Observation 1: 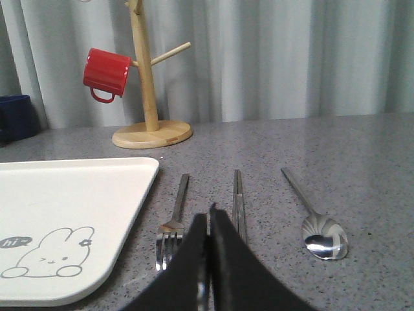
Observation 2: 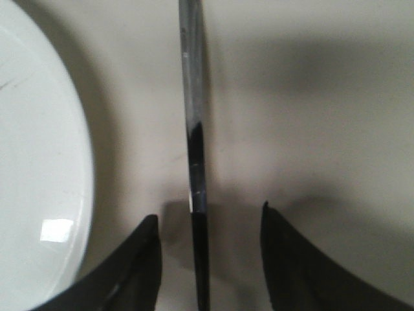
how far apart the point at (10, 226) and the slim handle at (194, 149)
84 millimeters
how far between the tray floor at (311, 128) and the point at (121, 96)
80 millimeters
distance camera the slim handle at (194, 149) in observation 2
131 millimeters
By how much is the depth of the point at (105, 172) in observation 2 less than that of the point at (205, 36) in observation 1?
505 millimeters
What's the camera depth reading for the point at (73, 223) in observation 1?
332 millimeters
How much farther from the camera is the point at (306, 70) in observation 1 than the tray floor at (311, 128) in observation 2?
507 millimeters
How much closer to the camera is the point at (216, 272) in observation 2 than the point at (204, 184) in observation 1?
269 millimeters
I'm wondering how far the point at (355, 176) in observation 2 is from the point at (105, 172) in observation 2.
102 millimeters
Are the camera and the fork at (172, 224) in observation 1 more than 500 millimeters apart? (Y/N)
N
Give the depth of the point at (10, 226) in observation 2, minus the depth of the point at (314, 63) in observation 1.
-498 millimeters
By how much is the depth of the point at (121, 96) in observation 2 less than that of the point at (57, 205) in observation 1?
234 millimeters
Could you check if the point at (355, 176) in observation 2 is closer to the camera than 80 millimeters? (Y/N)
N
